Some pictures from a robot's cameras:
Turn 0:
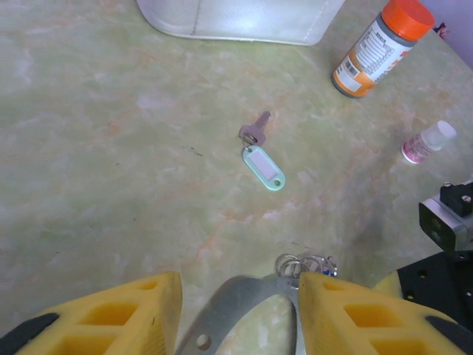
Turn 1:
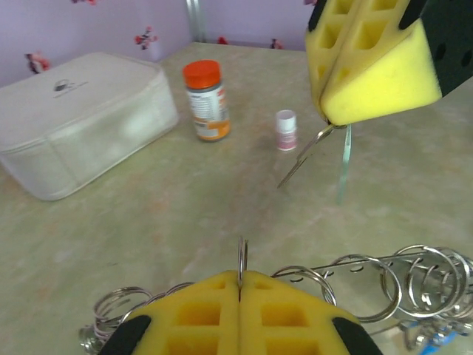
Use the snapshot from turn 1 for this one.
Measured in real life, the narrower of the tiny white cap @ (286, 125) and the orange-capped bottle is the tiny white cap.
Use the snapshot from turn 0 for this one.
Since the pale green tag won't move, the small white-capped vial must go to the left in the image to meet it.
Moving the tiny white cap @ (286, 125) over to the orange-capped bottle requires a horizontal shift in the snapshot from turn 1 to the left.
